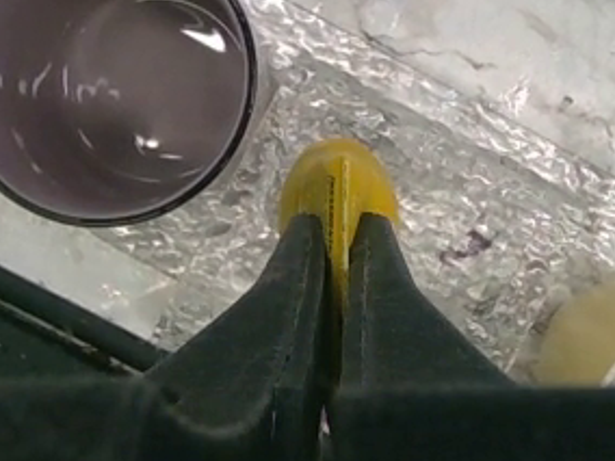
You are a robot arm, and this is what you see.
distance from camera to pixel (x=206, y=208)?
Approximately 34.1 cm.
how far away is pixel (x=529, y=37) from the camera in this shot
Approximately 32.8 cm.
whether pixel (x=585, y=347) is farther from the viewer than pixel (x=577, y=301)
Reply YES or NO.
NO.
